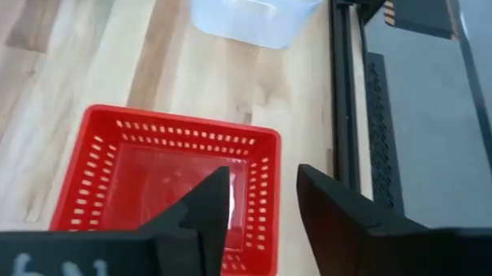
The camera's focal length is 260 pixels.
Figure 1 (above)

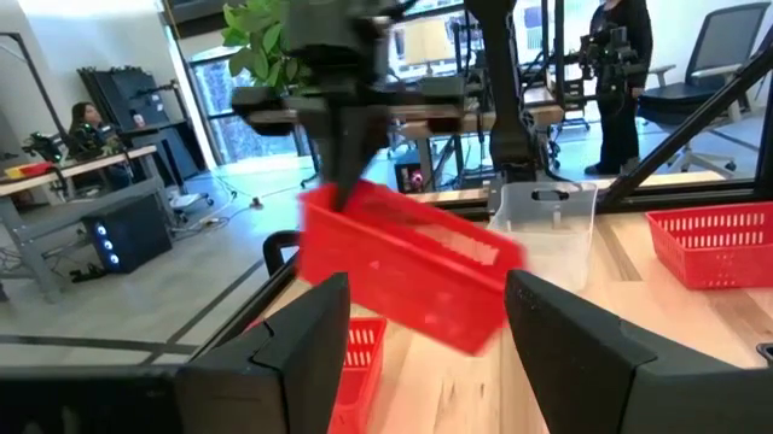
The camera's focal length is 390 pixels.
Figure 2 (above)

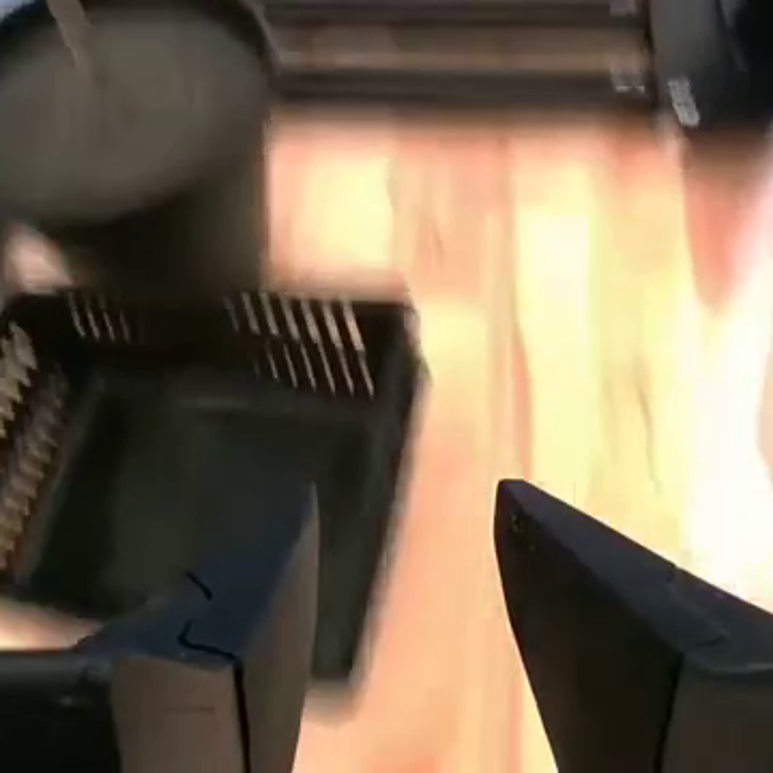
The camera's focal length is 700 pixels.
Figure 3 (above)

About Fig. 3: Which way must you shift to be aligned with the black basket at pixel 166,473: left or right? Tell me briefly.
My answer: left.

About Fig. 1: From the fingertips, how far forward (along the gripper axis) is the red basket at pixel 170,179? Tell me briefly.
12.1 cm in the pointing direction.

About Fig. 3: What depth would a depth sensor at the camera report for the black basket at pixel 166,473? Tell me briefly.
I'd say 26.1 cm.

